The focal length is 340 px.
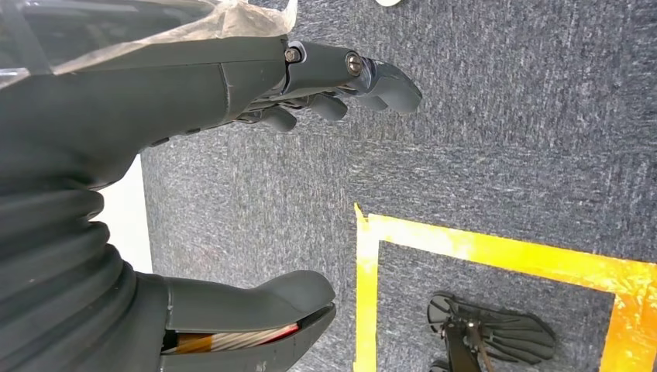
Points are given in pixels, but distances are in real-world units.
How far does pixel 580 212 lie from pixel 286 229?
75.3 cm

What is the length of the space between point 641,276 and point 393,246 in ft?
1.48

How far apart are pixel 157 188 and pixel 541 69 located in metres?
1.55

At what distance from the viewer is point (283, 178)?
1.03 m

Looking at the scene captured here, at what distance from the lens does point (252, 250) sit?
3.886ft

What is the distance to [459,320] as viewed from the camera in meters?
0.70

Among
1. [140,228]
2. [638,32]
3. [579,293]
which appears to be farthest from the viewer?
[140,228]

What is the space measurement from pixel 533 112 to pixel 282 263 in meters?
0.82

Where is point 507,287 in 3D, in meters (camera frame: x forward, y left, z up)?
(0.664, -0.356, -0.196)

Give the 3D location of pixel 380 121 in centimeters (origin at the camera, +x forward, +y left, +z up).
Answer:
(78.5, -11.7, 15.9)

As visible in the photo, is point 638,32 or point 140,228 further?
point 140,228

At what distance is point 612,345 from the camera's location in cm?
57.3

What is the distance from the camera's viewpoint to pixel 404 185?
77.4cm

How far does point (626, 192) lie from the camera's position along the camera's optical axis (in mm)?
529

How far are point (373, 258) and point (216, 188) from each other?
69.8 centimetres

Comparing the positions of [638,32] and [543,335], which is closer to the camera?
[638,32]

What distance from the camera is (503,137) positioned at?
0.63 metres

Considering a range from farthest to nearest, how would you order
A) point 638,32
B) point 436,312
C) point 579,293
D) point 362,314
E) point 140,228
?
point 140,228, point 362,314, point 436,312, point 579,293, point 638,32

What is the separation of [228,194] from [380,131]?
26.62 inches

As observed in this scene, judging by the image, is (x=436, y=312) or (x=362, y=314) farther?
(x=362, y=314)

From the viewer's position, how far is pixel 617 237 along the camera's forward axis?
1.789 feet

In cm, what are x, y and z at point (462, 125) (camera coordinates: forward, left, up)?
(66.9, -26.5, 12.8)

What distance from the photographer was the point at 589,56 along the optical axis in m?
0.53
